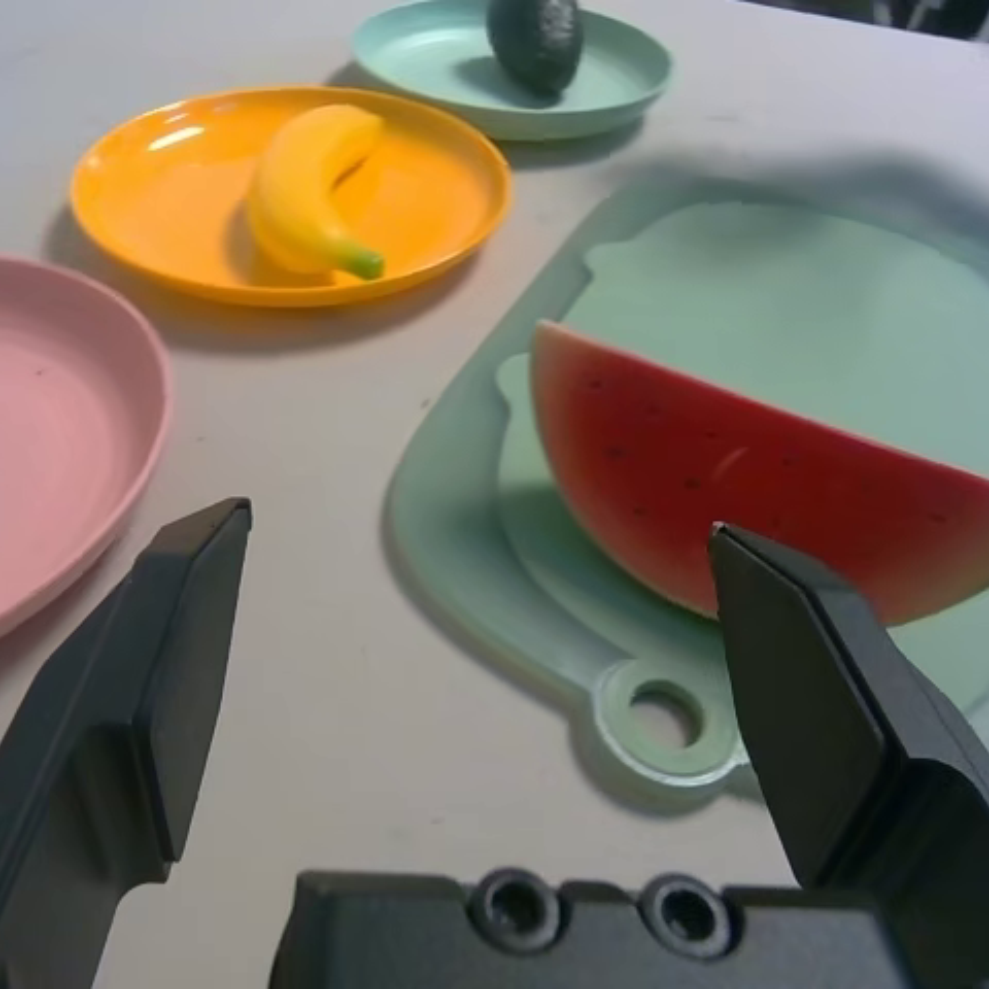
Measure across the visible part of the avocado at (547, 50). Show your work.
Actual size ≈ 5.5 cm
Endpoints: (493, 50), (582, 50)
Size in pixels = 582 − 493 = 89 px
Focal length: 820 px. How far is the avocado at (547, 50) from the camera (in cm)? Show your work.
Distance = focal length × actual size ÷ size in pixels = 820 × 5.5 ÷ 89 = 50.7 cm
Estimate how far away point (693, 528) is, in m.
0.215
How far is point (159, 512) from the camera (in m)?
0.258
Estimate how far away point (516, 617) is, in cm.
23.1
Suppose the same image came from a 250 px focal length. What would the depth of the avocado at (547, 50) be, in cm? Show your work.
Distance = focal length × actual size ÷ size in pixels = 250 × 5.5 ÷ 89 = 15.4 cm
